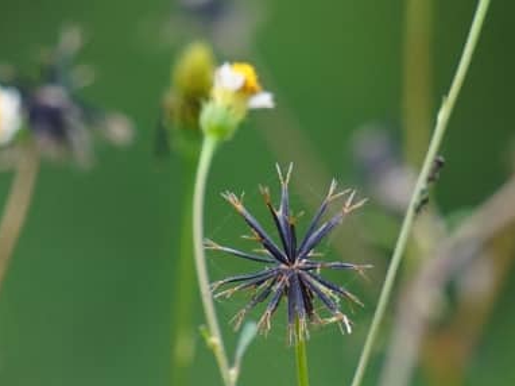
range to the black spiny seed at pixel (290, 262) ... 18.8 cm
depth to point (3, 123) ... 26.7 cm
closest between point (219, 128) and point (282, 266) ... Point (282, 266)
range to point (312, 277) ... 18.8 cm
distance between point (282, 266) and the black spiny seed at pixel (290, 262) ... 0.1 cm
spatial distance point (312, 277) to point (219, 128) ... 4.2 cm
